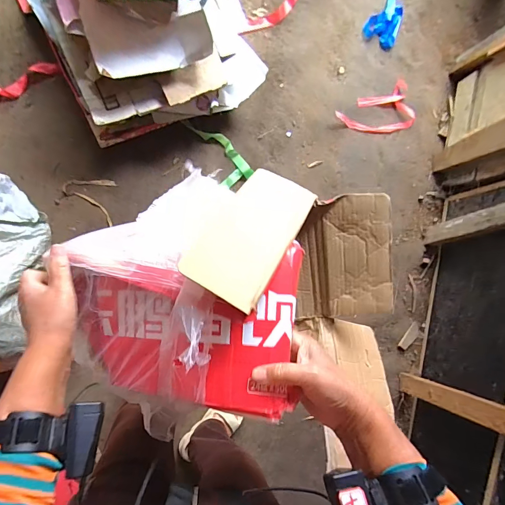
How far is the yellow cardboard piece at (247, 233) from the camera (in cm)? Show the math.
Endpoints: (281, 176), (212, 293)
Actual span ≈ 16.2 cm
Apparent span = sqrt((281 - 212)^2 + (293 - 176)^2) = 136 px
Focal length ≈ 340 px
Depth = focal length * actual span / apparent span = 340 * 16.2 / 136 = 40.5 cm
